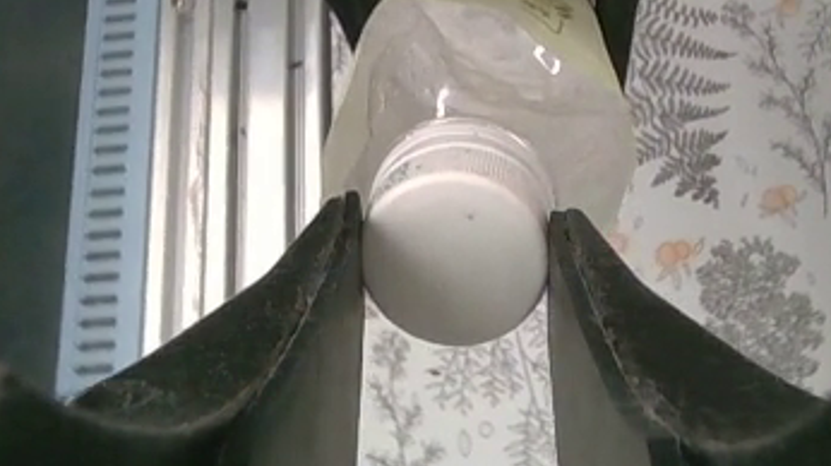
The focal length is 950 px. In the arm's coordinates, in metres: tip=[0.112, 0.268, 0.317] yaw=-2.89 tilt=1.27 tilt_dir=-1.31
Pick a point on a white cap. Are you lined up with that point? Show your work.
White cap: pixel (455, 234)
Going straight down, the gripper lands at: (462, 225)
Error right in the picture ~ -0.001 m
Error up in the picture ~ -0.004 m
Picture right, in the arm's axes = (cos(yaw), sin(yaw)) = (cos(-2.89), sin(-2.89)) = (-0.969, -0.249)
Picture up, in the arm's axes = (-sin(yaw), cos(yaw)) = (0.249, -0.969)
Move = error right * picture right + error up * picture up = -0.001 * (-0.969, -0.249) + (-0.004) * (0.249, -0.969) = (0.000, 0.004) m
New position = tip + move = (0.112, 0.268) + (0.000, 0.004) = (0.112, 0.272) m
Length of the move = sqrt(0.000**2 + 0.004**2) = 0.004 m
Lined up (within 0.02 m)? 0.004 < 0.02, so yes
